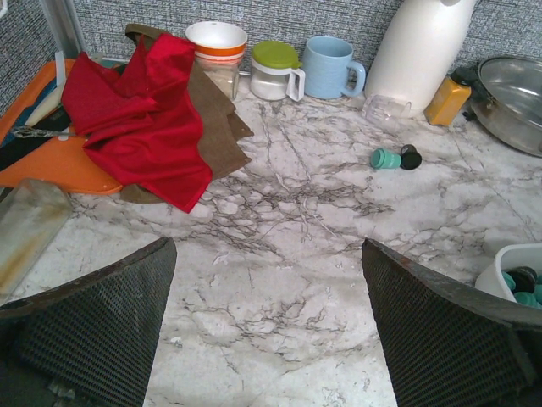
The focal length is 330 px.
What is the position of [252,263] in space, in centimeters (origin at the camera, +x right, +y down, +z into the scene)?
(-2.3, 7.5, 42.8)

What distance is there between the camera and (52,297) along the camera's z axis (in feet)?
0.27

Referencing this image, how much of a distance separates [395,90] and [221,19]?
368mm

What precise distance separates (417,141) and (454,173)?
0.09 metres

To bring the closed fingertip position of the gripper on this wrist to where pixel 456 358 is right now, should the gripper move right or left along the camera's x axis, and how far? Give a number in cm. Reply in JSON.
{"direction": "right", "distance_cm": 4.7}

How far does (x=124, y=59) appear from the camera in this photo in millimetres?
686

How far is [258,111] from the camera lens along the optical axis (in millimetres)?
618

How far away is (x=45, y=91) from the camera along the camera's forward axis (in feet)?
1.85

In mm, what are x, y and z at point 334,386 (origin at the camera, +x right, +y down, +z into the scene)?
(68, 194, 353)

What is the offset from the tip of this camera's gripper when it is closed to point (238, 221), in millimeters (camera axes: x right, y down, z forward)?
(-39, 6, 314)

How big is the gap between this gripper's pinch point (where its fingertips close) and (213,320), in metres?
0.26

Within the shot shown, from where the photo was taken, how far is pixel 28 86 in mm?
556

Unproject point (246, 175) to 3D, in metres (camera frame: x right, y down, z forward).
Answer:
(-0.038, -0.046, 0.518)

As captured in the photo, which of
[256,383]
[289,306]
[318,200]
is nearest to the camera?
[256,383]

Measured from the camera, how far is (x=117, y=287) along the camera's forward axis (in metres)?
0.10

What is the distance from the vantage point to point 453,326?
0.07 meters

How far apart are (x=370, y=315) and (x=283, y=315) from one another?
0.356ft

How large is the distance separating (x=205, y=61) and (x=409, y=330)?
60.0cm

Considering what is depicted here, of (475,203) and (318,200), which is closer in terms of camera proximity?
(318,200)

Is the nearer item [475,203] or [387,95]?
[475,203]

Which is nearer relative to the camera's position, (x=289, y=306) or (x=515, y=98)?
(x=289, y=306)

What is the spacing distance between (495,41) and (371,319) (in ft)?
2.22

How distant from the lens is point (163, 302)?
0.445 ft

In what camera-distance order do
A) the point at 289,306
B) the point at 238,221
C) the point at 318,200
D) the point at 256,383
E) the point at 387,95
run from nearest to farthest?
1. the point at 256,383
2. the point at 289,306
3. the point at 238,221
4. the point at 318,200
5. the point at 387,95

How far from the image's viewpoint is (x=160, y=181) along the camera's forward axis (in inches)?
17.86

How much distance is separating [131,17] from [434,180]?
64.8cm

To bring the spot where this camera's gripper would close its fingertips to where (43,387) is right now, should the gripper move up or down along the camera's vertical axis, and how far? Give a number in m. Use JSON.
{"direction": "down", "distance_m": 0.020}
